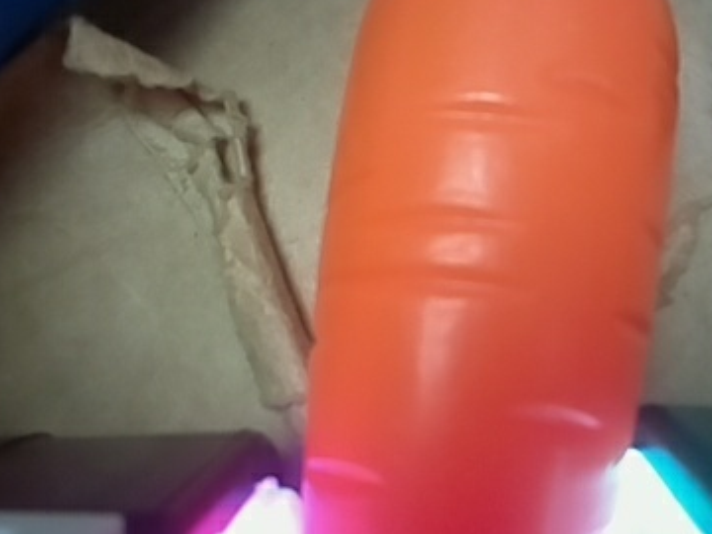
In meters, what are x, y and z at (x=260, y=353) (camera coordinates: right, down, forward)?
(-0.010, 0.009, 0.068)

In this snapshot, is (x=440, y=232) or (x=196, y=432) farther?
(x=196, y=432)

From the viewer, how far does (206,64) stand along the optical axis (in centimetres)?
7.8

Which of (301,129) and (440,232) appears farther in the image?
(301,129)

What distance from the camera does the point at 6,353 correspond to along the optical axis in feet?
0.24

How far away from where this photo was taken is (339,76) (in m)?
0.07

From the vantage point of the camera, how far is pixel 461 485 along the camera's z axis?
48mm

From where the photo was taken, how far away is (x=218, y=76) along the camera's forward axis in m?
0.08

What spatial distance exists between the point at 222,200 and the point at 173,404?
2.2cm

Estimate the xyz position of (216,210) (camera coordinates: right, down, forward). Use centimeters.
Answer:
(-1.5, -0.6, 7.3)

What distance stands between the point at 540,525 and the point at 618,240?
0.074 ft

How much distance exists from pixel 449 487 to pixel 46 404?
0.155 ft

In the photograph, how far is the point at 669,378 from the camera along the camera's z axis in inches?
2.49

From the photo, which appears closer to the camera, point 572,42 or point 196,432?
point 572,42

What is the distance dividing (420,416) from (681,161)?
4.2cm

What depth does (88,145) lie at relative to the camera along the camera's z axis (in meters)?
0.08

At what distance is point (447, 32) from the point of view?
52 millimetres

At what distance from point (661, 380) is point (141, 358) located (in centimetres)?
5.4

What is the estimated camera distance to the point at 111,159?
7.6cm

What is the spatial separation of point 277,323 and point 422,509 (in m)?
0.03

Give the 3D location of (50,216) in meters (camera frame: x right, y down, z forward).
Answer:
(-0.035, -0.006, 0.076)
